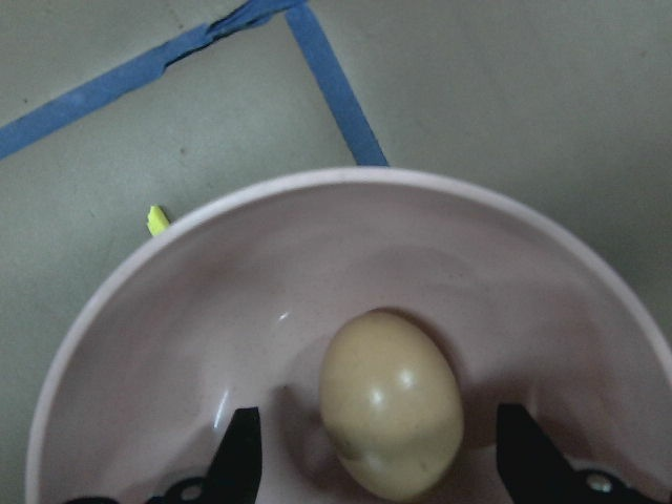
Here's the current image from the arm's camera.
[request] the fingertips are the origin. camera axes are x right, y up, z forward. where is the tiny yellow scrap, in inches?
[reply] -3.0, 2.7, 0.4
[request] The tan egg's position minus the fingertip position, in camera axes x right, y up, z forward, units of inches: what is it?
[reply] 0.1, 0.4, -0.7
